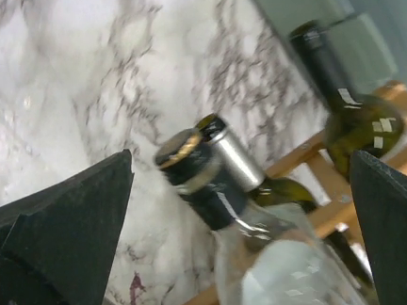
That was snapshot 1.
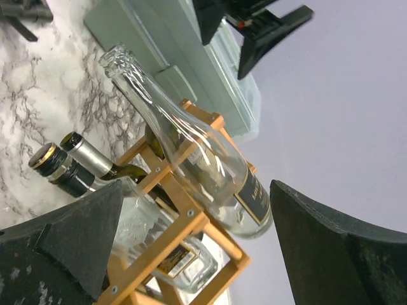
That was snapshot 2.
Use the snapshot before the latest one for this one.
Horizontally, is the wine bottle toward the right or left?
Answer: Right
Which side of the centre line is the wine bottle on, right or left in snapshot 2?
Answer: Left
